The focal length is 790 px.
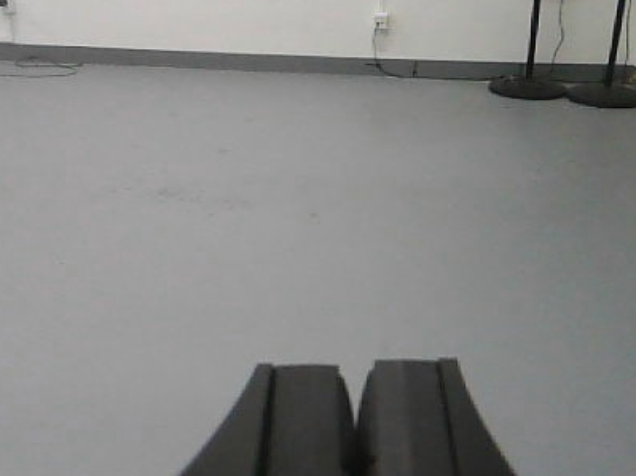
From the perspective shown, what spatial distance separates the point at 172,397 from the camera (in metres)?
1.609

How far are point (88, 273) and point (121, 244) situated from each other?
0.618 ft

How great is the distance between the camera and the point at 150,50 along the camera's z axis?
4295 millimetres

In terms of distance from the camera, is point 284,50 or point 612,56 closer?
point 612,56

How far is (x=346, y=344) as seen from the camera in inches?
70.34

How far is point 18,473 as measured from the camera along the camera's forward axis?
1415 millimetres

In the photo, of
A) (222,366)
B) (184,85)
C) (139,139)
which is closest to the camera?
(222,366)

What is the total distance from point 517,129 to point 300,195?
3.919ft

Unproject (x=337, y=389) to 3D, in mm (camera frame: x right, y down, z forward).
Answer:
(4, 28, 146)

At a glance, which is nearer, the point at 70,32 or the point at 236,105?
the point at 236,105

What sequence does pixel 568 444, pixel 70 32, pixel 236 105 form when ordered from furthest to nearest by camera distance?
1. pixel 70 32
2. pixel 236 105
3. pixel 568 444

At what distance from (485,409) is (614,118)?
7.842ft

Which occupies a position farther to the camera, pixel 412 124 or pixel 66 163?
pixel 412 124

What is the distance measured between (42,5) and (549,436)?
3727mm

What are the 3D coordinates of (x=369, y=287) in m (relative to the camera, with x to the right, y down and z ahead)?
(0.132, 0.127, 2.026)

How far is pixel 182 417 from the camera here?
61.03 inches

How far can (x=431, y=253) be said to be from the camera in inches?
86.93

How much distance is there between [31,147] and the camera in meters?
3.032

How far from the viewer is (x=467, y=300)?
197.5 centimetres

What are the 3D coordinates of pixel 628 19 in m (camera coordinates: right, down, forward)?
(1.576, -1.109, 3.919)

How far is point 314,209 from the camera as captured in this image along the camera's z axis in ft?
8.199

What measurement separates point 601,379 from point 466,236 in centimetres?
74.7

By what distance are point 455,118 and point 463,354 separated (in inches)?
76.26
